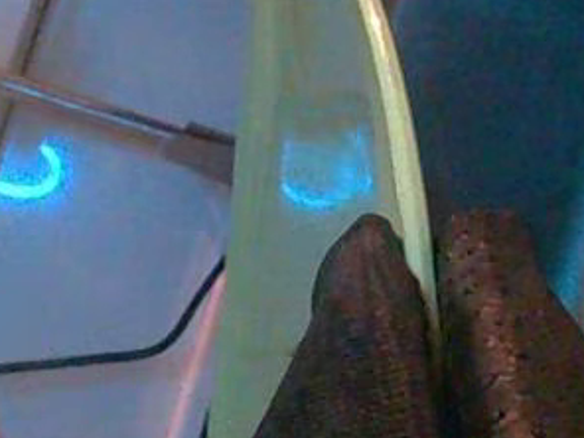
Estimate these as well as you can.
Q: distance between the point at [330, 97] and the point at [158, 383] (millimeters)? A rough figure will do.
412
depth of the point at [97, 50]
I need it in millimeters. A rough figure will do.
536
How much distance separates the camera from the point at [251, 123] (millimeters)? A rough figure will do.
224
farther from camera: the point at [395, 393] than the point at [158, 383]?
nope
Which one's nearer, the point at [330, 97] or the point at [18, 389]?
point at [330, 97]
